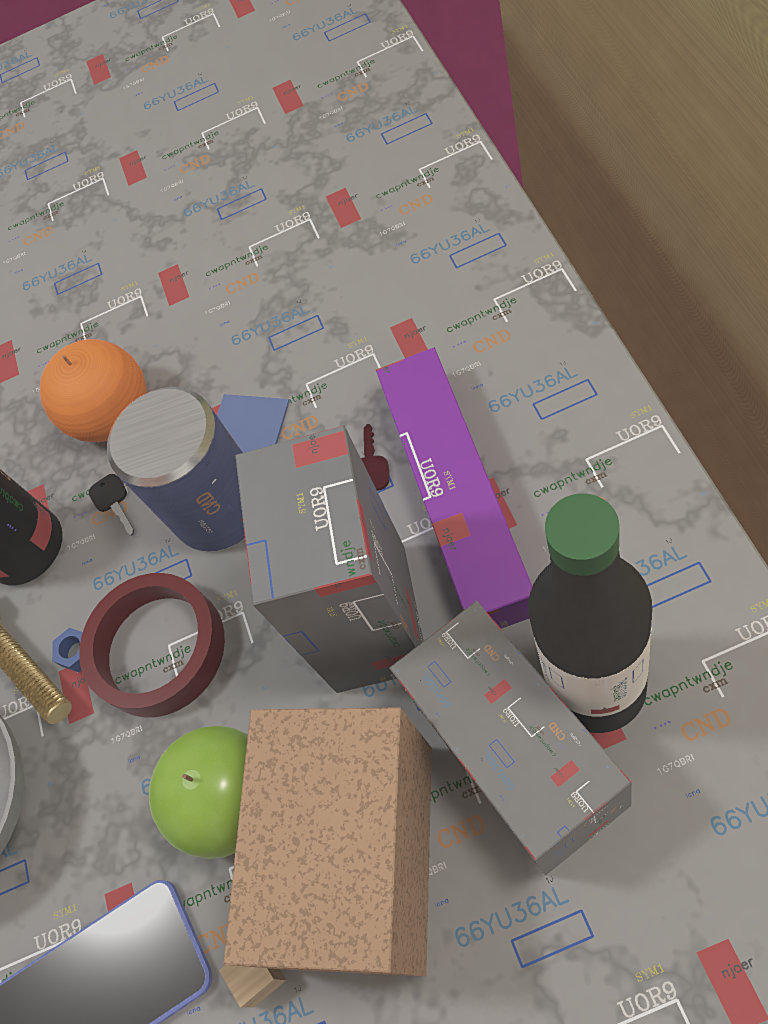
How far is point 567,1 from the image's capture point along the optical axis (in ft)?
3.300

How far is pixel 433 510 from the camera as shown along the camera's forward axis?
0.635m

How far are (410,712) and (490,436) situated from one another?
205mm

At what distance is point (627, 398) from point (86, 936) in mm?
497

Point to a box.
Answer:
(514,737)

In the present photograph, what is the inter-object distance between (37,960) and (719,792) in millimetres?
421

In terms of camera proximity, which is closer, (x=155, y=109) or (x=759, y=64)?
(x=759, y=64)

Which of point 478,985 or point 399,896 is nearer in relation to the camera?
point 399,896

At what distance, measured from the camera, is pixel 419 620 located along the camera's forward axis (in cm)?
64.2

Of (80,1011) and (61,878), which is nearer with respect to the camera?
(80,1011)

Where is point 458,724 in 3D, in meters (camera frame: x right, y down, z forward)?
(0.041, 0.117, 0.533)

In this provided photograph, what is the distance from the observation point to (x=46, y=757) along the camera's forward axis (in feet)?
2.161

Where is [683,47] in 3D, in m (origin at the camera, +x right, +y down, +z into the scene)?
(0.249, -0.386, 0.806)

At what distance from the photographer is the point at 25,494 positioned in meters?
0.692

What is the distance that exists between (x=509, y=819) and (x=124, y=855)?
0.263 meters

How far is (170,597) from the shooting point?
0.690 m

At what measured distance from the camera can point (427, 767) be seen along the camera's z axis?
585 mm

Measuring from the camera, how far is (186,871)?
0.604 metres
